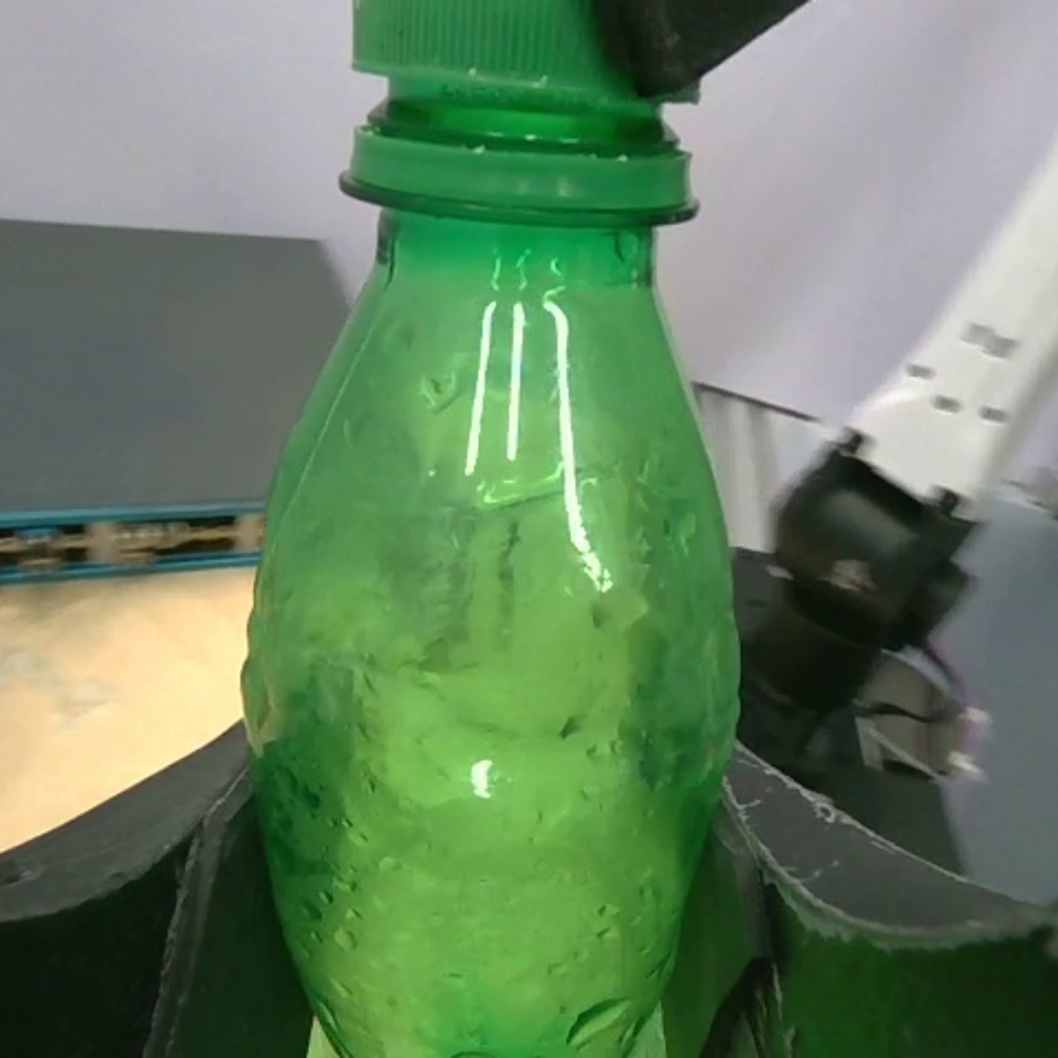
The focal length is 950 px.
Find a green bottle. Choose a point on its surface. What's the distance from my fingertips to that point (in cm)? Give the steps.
Where the fingertips would meet: pixel (496, 690), depth ≈ 14.8 cm
Green bottle: pixel (488, 677), depth ≈ 8.3 cm
Ahead = object depth - fingertip depth = 8.3 - 14.8 = -6.5 cm
Right of the fingertips ≈ 0.2 cm
Down from the fingertips ≈ -1.2 cm
Distance = √(ahead² + right² + down²) = √((-6.5)² + 0.2² + (-1.2)²) = 6.6 cm
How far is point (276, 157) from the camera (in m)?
0.667
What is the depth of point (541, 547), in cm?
8.2
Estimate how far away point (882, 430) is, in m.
0.407
